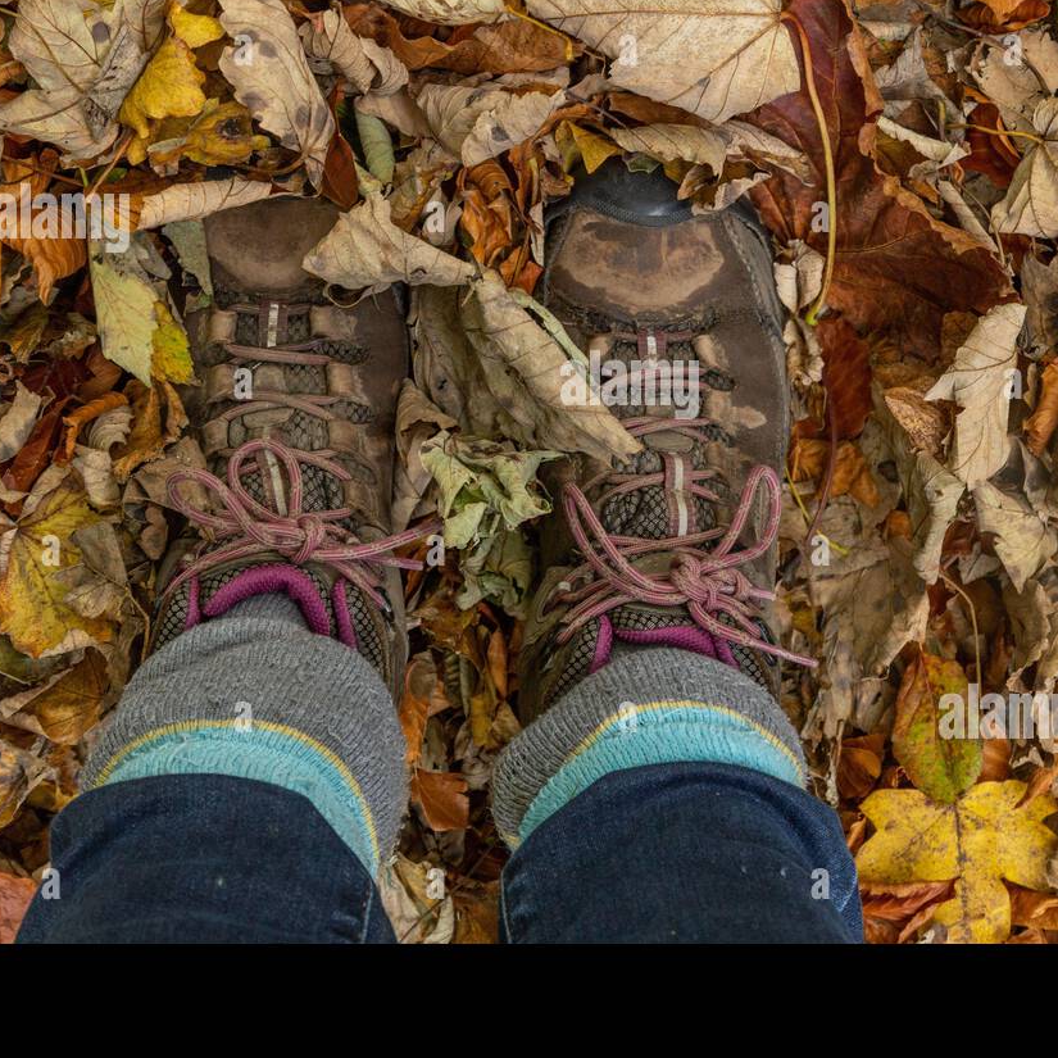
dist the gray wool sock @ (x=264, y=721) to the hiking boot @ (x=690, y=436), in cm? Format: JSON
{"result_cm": 24.1}
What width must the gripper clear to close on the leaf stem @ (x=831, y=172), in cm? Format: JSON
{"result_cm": 0.3}
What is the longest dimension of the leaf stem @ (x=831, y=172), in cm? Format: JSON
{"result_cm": 13.9}
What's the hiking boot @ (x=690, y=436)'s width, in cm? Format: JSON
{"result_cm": 10.4}
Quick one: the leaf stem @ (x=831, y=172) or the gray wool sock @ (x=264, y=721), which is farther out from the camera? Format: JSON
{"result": "leaf stem"}
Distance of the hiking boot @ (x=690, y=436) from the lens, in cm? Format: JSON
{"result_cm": 70.4}
